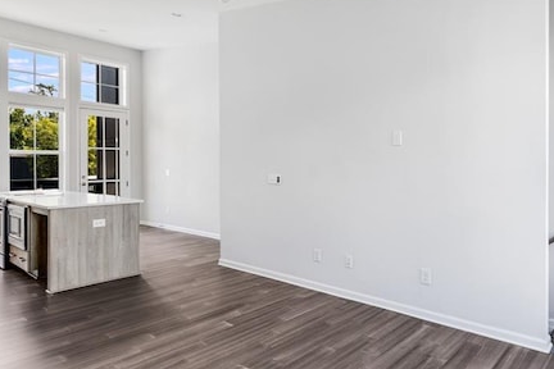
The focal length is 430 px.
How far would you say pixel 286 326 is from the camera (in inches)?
136

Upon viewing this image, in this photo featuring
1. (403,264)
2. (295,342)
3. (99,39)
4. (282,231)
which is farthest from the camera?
(99,39)

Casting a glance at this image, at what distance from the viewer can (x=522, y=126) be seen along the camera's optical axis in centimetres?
304

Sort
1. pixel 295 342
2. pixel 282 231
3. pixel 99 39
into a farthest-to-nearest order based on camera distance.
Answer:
pixel 99 39
pixel 282 231
pixel 295 342

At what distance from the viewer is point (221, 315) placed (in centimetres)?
370

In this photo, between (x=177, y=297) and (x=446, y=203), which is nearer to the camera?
(x=446, y=203)

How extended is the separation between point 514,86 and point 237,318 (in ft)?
9.37

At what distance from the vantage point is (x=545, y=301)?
300 cm

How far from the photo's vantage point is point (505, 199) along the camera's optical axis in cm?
314

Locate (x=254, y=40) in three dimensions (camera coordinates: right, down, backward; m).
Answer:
(-0.24, -1.62, -4.82)

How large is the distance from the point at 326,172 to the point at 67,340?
100 inches

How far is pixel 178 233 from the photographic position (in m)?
7.43

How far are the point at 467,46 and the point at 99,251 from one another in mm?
4042

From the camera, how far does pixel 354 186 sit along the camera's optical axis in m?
4.04

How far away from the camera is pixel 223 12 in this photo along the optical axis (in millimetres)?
5113

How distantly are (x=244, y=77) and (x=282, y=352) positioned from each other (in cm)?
310

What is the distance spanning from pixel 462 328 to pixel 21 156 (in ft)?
21.3

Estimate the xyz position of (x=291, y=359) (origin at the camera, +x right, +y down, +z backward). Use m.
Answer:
(0.11, 1.17, -2.91)

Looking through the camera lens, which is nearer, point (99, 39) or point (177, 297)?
point (177, 297)

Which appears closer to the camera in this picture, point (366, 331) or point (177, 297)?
point (366, 331)

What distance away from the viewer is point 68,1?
205 inches

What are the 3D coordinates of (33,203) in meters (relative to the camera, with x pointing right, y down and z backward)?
(-2.49, 0.19, -4.67)

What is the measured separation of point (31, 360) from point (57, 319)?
733 millimetres
